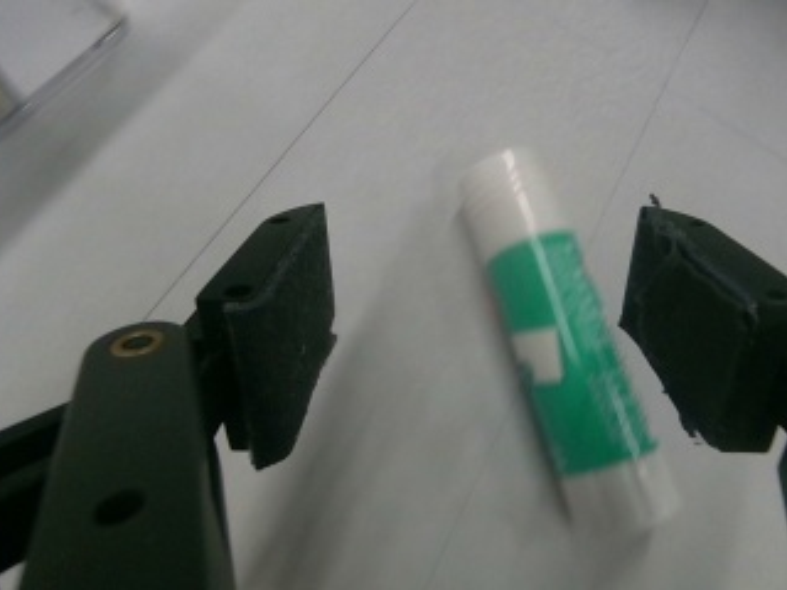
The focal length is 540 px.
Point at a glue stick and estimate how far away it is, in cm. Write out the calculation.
Position in the image: (616, 485)
Edges: (492, 155), (633, 530)
Size in pixels = sqrt((633 - 492)^2 + (530 - 155)^2) = 401 px
True size ≈ 9.9 cm
Distance = focal length * true size / size in pixels = 540 * 9.9 / 401 = 13.3 cm
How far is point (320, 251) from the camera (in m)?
0.104
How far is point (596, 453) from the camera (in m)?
0.122
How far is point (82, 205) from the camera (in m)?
0.138
